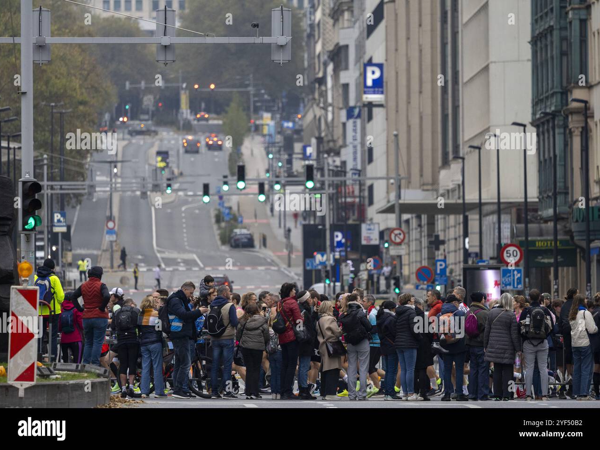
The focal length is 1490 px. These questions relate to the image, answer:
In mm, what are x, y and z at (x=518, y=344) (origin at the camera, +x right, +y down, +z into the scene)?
(3237, 1768, 22109)

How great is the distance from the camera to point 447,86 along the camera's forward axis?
262ft

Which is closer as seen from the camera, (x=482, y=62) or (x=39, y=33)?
(x=39, y=33)

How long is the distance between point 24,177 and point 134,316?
2.80m

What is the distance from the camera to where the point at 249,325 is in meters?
22.4

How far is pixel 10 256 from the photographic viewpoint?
66.6ft

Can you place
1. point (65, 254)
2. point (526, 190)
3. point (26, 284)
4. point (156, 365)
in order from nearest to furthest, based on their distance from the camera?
1. point (26, 284)
2. point (156, 365)
3. point (526, 190)
4. point (65, 254)

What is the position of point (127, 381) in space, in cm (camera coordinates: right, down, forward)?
(-261, 236, 2255)

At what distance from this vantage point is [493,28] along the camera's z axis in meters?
67.0

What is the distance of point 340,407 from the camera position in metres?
18.4

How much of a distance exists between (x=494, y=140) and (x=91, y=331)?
44.8m

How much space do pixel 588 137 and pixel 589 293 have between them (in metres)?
6.24

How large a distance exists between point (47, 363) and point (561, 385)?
8026 mm

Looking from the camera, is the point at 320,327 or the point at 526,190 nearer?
the point at 320,327

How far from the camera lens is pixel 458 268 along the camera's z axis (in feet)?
239

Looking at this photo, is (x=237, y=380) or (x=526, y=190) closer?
(x=237, y=380)

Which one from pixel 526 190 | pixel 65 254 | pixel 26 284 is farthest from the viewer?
pixel 65 254

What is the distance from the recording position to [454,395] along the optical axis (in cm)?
2269

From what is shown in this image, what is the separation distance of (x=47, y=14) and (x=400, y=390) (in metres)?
8.94

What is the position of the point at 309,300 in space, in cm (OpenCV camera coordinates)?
(16, 119, 2358)

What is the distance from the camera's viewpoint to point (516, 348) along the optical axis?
22124 millimetres

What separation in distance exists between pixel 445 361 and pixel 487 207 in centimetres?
4621

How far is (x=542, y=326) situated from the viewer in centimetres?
2217
